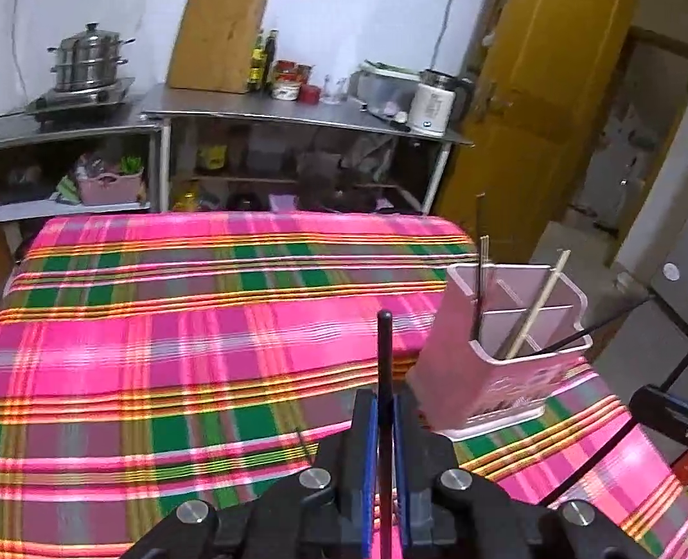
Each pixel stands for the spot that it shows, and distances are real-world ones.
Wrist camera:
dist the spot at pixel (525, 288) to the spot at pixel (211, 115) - 1.05 m
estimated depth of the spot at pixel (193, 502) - 0.07 m
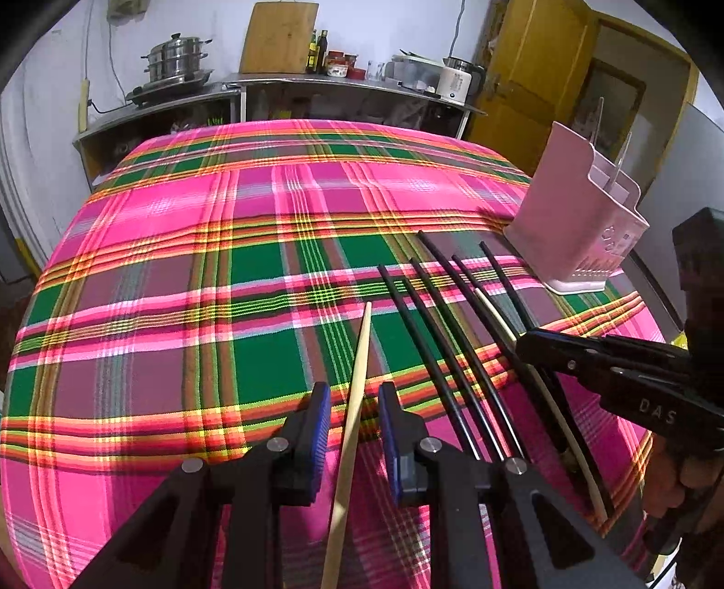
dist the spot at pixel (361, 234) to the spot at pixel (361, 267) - 0.04 m
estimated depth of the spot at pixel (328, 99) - 1.20 m
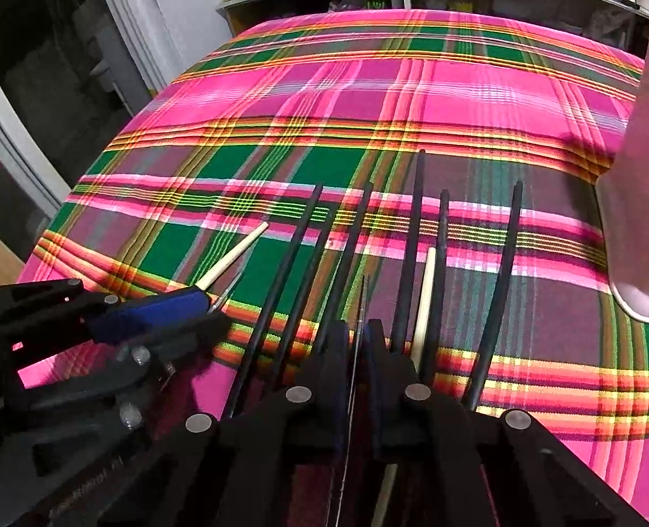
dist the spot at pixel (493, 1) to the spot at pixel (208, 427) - 1.53 m
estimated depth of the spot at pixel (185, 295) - 0.14 m
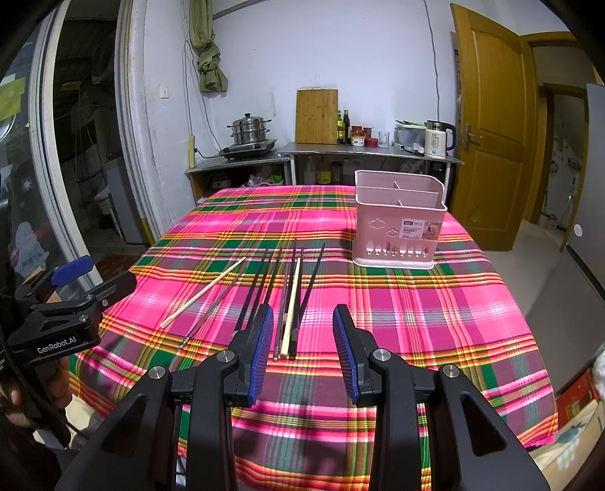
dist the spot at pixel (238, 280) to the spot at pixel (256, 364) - 0.31 m
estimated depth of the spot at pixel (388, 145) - 1.51 m
